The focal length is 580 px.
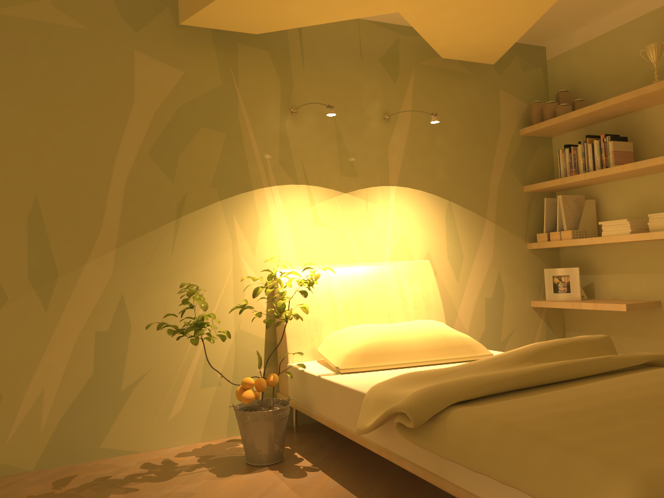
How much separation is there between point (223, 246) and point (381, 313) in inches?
38.2

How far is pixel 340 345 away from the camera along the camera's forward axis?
111 inches

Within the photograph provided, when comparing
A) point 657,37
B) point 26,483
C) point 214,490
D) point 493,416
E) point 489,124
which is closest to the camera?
point 493,416

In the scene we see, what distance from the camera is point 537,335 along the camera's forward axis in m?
4.00

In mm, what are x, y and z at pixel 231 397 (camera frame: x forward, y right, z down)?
(3084, -537, 795)

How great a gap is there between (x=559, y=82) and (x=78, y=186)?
10.6 feet

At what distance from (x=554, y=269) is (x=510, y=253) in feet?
1.00

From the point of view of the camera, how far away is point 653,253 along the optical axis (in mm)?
3465

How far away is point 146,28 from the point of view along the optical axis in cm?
301

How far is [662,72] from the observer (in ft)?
11.1

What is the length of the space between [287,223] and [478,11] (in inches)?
59.4

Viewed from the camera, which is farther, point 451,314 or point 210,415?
point 451,314

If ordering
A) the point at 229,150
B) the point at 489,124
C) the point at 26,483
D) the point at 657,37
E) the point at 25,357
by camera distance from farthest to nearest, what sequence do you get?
the point at 489,124
the point at 657,37
the point at 229,150
the point at 25,357
the point at 26,483

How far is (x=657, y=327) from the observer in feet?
11.4

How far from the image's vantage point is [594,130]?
150 inches

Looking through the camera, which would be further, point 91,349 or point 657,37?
point 657,37

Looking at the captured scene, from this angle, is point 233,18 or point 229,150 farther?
point 229,150

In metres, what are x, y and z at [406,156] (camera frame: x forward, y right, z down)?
(3.63, 0.47, -0.58)

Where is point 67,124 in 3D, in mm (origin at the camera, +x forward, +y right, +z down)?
(2824, -1301, -610)

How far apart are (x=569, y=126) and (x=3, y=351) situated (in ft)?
11.7

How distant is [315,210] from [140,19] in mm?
1374

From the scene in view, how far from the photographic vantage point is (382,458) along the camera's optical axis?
2.60 meters

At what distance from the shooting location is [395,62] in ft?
11.9
